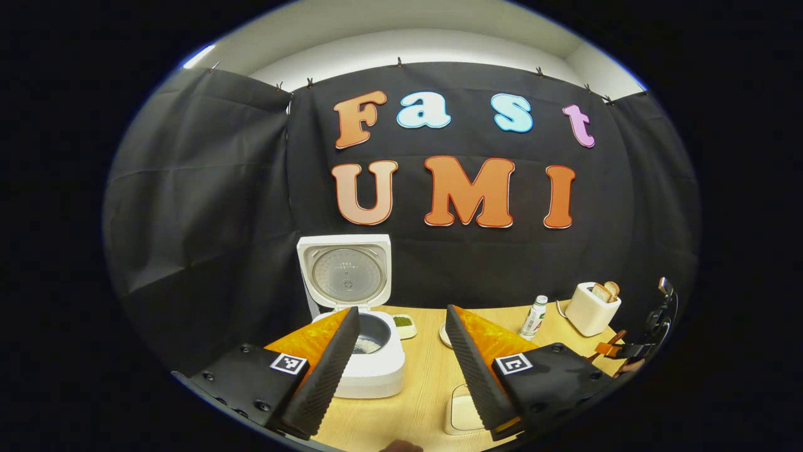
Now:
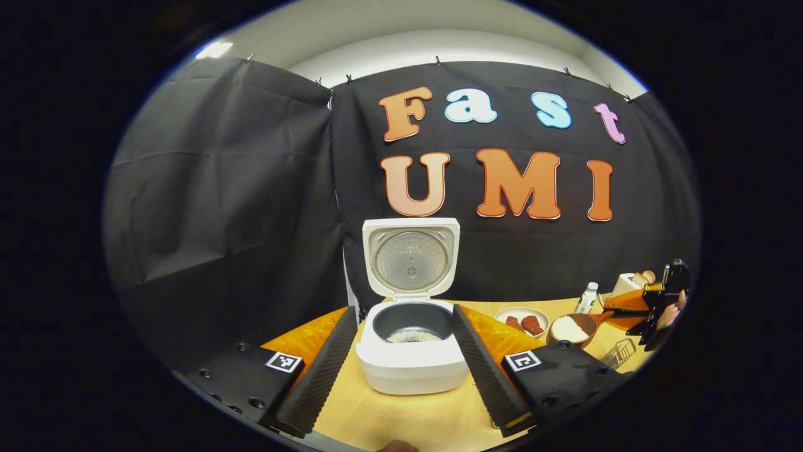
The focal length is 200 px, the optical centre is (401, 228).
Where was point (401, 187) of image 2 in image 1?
[351, 195]
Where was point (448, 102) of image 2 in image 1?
[401, 106]
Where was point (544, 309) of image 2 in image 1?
[497, 318]
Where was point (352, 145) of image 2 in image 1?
[306, 151]
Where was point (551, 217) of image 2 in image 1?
[502, 225]
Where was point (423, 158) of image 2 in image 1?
[371, 166]
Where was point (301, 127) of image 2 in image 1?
[257, 135]
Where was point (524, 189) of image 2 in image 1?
[473, 197]
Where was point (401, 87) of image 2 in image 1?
[356, 91]
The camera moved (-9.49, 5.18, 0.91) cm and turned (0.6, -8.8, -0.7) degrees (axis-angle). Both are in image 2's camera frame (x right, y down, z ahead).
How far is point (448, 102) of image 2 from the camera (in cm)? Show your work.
In image 1: (401, 106)
Lens distortion: too large to triangulate
Depth ≈ 74.9 cm
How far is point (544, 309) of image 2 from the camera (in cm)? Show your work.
In image 1: (497, 318)
Lens distortion: too large to triangulate
Depth ≈ 58.7 cm
